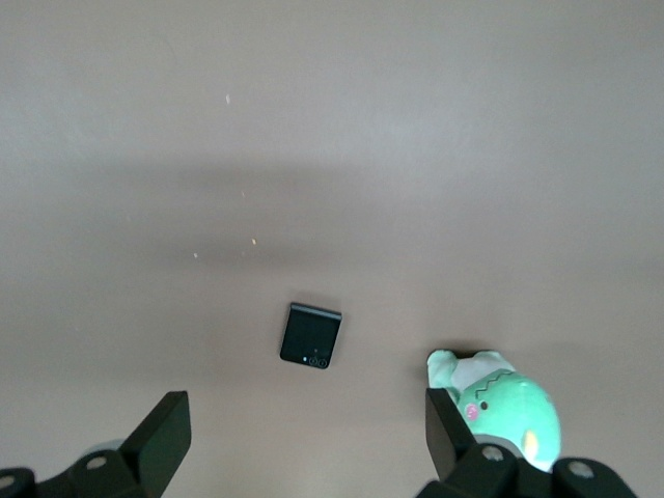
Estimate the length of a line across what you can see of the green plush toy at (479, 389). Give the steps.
Actual span ≈ 18.8 cm
Opposite edges: (433, 352), (559, 452)
Span in pixels = sqrt((559 - 433)^2 + (452 - 352)^2) = 161 px
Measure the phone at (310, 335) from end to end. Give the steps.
Actual span ≈ 6.8 cm
Opposite edges: (285, 330), (334, 341)
Span in pixels = sqrt((334 - 285)^2 + (341 - 330)^2) = 50 px
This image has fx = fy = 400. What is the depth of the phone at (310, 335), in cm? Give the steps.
Depth = focal length * actual span / span in pixels = 400 * 6.8 / 50 = 54.4 cm
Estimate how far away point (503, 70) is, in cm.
47.7
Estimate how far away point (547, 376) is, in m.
0.574
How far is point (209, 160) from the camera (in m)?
0.504
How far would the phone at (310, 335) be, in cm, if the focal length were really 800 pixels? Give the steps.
Depth = focal length * actual span / span in pixels = 800 * 6.8 / 50 = 108.8 cm
